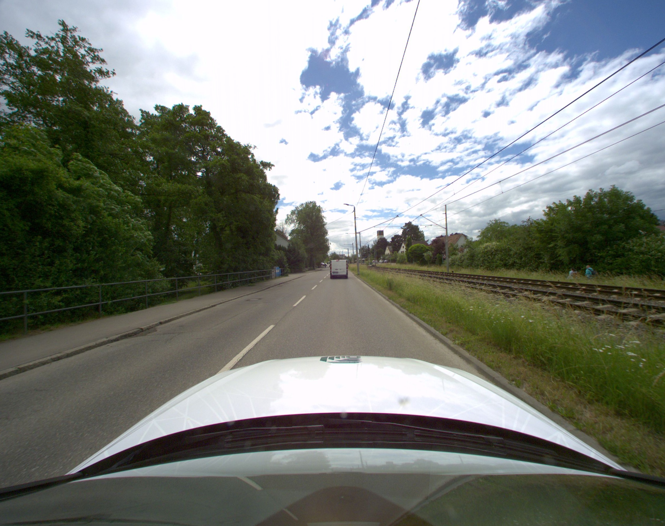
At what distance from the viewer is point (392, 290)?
12.2 m

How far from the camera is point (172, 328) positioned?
22.9 ft

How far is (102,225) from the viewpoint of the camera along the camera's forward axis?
8.59 meters

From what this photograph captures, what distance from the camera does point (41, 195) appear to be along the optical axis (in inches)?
259

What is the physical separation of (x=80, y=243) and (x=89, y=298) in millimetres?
2010

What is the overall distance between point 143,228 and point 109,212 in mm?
2007

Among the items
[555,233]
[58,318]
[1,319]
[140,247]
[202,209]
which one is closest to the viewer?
[1,319]

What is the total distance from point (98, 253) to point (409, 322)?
10.4 meters

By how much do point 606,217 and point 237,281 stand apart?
2913cm

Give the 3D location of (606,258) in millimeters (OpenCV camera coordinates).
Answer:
(20884, -244, 19316)

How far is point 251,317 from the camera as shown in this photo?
7687mm

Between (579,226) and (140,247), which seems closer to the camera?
(140,247)

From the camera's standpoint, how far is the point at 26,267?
6.56m

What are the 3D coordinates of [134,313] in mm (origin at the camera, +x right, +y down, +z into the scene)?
(-7311, 1836, 8985)

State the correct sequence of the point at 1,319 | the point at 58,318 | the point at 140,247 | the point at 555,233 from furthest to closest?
1. the point at 555,233
2. the point at 140,247
3. the point at 58,318
4. the point at 1,319

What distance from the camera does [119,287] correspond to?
9.13 m

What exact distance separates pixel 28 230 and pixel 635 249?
102ft

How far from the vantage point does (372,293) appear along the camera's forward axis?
1276 centimetres

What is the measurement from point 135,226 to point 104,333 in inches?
227

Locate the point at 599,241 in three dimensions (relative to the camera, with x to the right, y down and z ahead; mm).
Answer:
(20199, -1551, 19145)

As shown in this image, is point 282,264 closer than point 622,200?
No

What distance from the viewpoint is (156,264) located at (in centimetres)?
1149
